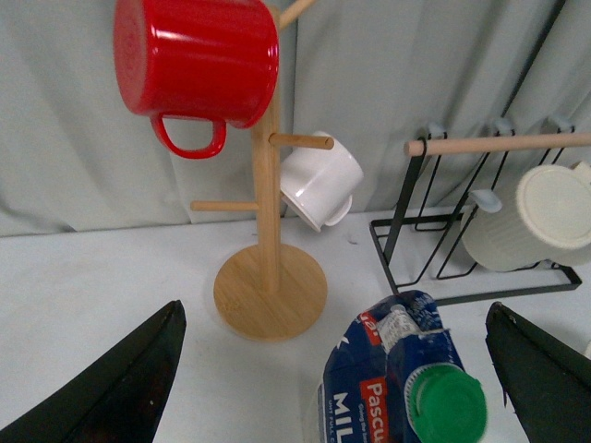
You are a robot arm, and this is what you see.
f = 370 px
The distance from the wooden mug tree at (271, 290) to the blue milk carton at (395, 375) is 23.7cm.
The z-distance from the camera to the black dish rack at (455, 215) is 41.6cm.
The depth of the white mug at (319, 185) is 31.4cm.
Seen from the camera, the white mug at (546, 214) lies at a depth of 29.6cm.
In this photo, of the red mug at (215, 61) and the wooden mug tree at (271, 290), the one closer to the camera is the red mug.
